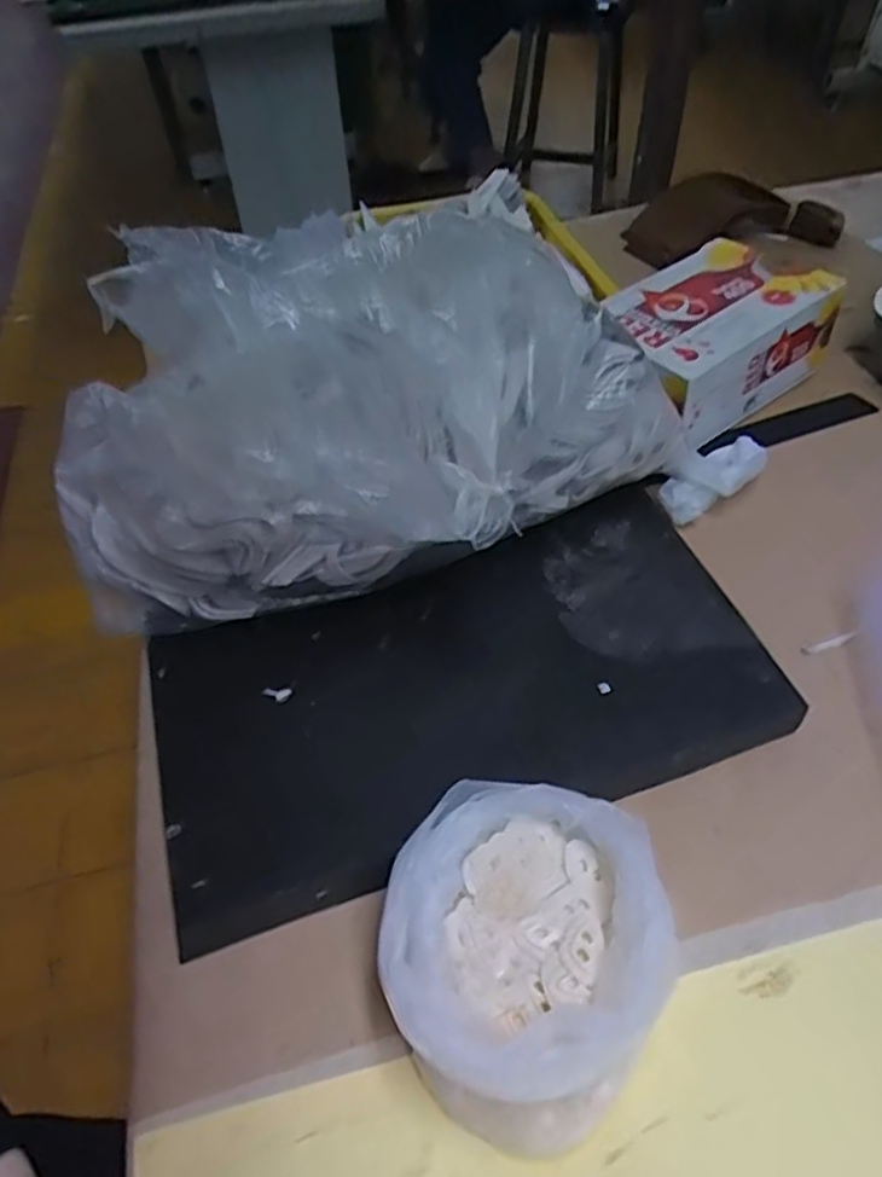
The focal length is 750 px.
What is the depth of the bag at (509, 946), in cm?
29.5
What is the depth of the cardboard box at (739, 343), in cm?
53.1
